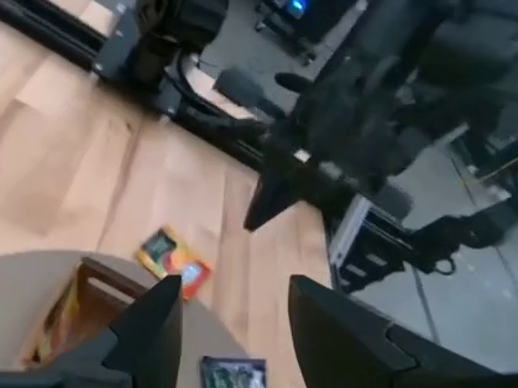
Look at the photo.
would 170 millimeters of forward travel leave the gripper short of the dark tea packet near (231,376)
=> Yes
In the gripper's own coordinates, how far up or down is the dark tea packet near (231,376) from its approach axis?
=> Offset is 210 millimeters down.
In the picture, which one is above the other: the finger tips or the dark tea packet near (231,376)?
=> The finger tips appear above the dark tea packet near (231,376) in the picture.
